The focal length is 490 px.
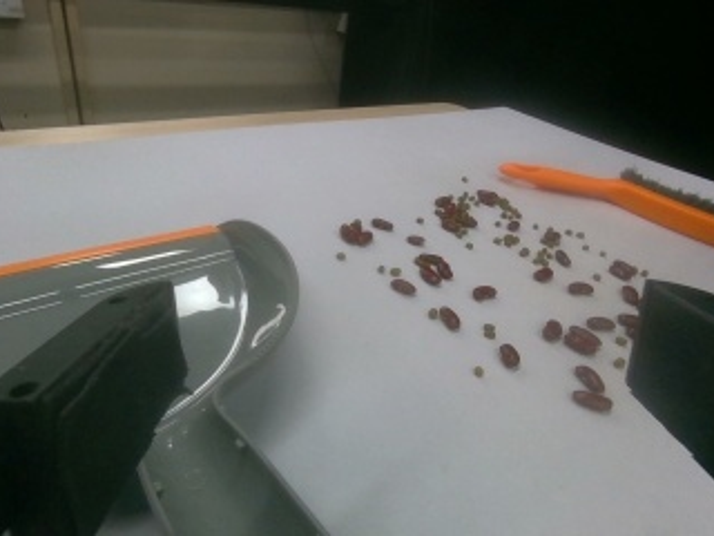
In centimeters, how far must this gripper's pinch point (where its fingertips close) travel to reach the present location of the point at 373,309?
13.8

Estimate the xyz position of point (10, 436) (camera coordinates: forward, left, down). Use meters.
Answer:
(0.058, 0.042, 0.020)

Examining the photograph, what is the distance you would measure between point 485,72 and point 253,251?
110.0 cm

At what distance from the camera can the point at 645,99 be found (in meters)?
0.834

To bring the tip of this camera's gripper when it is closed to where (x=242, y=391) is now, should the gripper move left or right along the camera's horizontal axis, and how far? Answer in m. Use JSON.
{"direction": "left", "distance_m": 0.055}

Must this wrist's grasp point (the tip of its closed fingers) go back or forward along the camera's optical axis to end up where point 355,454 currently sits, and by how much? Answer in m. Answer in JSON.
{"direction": "forward", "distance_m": 0.063}

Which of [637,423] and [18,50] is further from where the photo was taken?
[18,50]

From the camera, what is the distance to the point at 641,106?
84.2cm

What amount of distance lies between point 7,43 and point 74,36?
15.6 centimetres

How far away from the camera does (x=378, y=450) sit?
17.9 cm

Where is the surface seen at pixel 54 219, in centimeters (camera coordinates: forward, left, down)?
(27.8, 17.5, -2.8)

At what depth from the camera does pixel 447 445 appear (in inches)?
7.31

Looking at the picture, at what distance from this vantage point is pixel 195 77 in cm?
148.9

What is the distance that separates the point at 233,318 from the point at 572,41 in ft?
3.231

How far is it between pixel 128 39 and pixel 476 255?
4.563ft

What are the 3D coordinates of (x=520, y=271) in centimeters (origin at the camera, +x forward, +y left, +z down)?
(30.8, -10.4, 0.2)

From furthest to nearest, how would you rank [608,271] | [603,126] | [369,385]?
[603,126] > [608,271] > [369,385]

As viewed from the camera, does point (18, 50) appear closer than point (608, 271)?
No

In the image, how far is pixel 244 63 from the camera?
1557 mm

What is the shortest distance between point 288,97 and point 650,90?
46.62 inches

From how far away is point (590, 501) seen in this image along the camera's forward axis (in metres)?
0.174

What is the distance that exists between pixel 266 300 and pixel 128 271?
0.237 ft

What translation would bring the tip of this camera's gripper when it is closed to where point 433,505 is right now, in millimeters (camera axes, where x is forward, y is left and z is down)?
(50, -16, 73)

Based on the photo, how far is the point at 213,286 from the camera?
246mm

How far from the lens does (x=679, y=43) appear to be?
30.74 inches

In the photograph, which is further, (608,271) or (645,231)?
(645,231)

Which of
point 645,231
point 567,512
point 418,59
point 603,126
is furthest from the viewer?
point 418,59
